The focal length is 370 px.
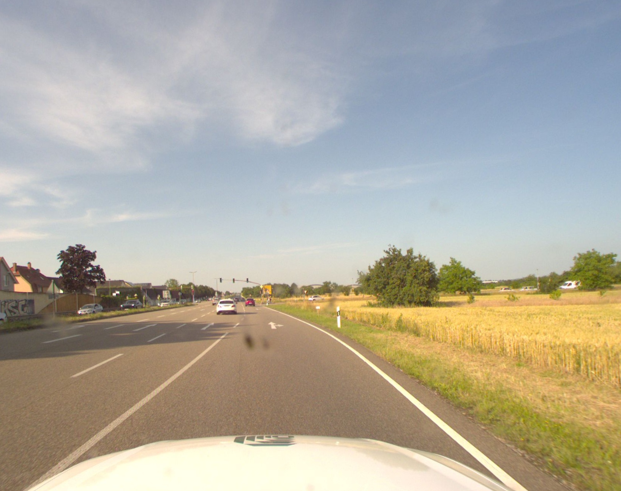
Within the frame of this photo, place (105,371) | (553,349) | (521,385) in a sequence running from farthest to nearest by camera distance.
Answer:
(553,349), (105,371), (521,385)

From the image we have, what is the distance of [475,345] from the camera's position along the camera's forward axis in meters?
11.1

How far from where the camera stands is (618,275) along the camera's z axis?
82711 millimetres

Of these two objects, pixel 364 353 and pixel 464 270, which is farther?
pixel 464 270

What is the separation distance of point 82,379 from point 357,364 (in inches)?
226

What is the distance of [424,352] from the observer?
9908mm

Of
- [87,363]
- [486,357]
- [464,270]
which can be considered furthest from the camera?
[464,270]

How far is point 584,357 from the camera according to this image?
25.1 ft

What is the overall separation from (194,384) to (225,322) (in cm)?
1657

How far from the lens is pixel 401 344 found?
37.5 feet

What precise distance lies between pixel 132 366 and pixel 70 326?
15.4 m

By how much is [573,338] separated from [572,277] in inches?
3609

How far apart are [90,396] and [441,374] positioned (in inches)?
249

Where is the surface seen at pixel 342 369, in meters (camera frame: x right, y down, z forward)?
(0.64, 2.59, 7.73)

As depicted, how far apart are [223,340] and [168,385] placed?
6.89 m

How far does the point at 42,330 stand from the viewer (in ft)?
55.0

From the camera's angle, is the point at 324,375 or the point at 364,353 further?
the point at 364,353

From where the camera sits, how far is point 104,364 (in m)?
7.91

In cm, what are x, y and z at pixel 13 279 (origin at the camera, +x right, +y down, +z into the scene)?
(-5733, 602, 6342)

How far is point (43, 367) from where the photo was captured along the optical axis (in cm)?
719

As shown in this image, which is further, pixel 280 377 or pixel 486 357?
pixel 486 357

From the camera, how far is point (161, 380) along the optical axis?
20.6ft

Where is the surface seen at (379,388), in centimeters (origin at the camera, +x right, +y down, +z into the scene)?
(111, 234, 605)
